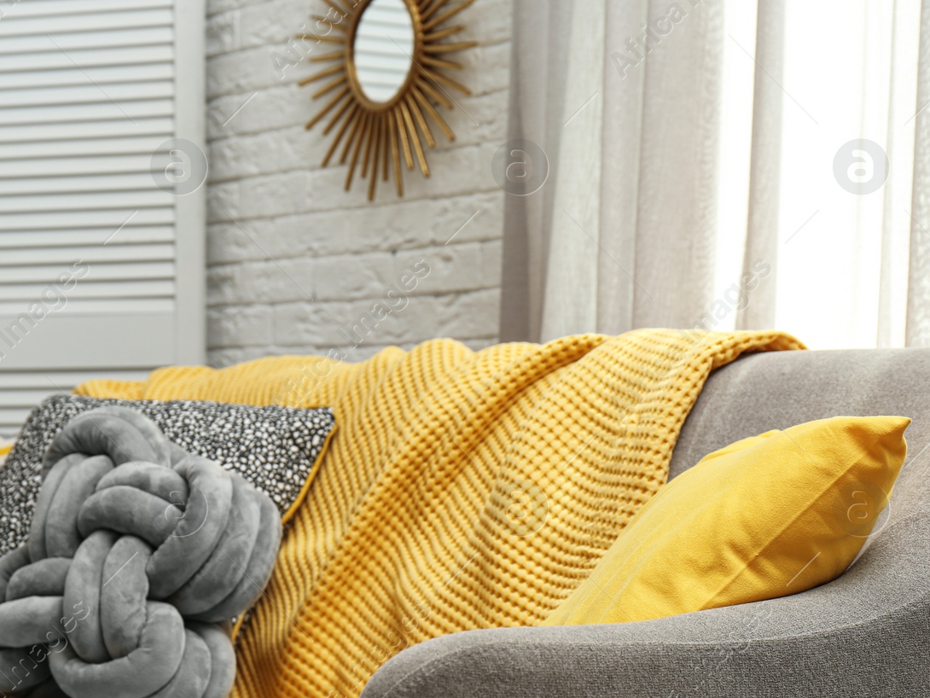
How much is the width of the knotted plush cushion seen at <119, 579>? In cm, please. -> About 29 centimetres.
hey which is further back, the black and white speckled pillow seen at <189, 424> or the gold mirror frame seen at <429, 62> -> I think the gold mirror frame.
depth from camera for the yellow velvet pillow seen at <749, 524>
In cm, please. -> Roughly 156 centimetres from the viewpoint.
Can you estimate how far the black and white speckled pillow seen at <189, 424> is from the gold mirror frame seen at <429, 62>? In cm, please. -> About 99 centimetres, straight-line.
